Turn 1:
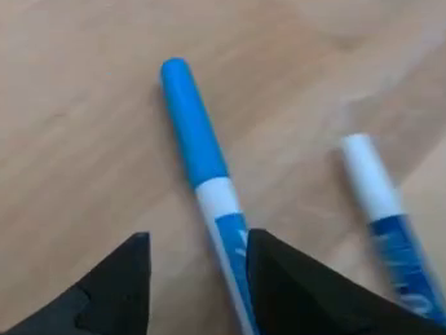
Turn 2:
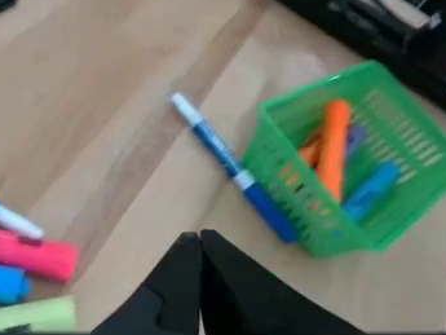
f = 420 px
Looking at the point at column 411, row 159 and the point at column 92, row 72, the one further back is the point at column 411, row 159.
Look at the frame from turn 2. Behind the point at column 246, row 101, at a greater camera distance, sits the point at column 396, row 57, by 4.1 inches.
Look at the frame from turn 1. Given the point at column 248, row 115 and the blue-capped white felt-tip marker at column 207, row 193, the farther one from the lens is the point at column 248, row 115.
